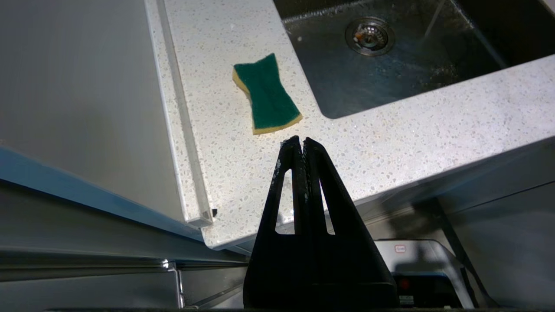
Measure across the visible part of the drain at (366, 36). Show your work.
Physical size ≈ 10.7 cm
Edge pixels: (345, 36), (394, 36)
Size in the image = 394 − 345 = 49 px
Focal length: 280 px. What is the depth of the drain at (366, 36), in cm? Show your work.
Depth = focal length × physical size / size in the image = 280 × 10.7 / 49 = 61.1 cm
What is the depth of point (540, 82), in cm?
31.9
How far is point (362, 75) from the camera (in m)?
0.577
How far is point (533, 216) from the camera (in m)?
0.626
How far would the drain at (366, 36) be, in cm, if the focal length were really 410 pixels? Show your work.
Depth = focal length × physical size / size in the image = 410 × 10.7 / 49 = 89.5 cm
